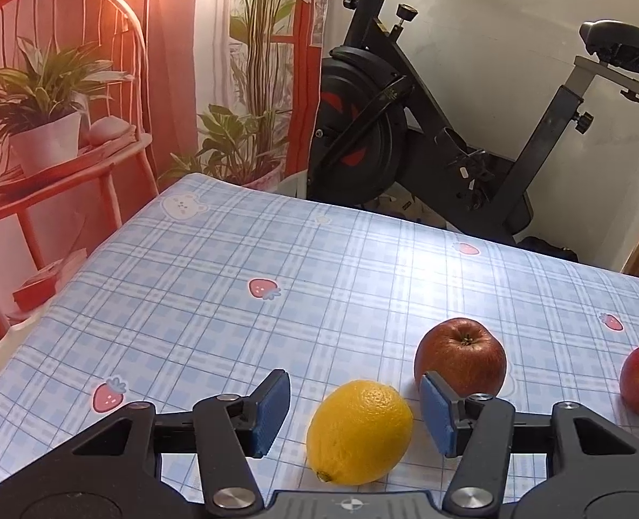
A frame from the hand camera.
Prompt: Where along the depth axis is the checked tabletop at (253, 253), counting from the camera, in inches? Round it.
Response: ~16 inches

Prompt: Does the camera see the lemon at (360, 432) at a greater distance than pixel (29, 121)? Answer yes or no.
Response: No

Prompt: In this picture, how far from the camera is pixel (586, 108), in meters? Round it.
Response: ~0.96 meters

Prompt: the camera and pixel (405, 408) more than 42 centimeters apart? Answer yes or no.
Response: No

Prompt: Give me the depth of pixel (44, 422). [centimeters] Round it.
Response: ~23 centimeters

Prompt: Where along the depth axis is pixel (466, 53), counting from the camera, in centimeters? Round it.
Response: ~112 centimeters

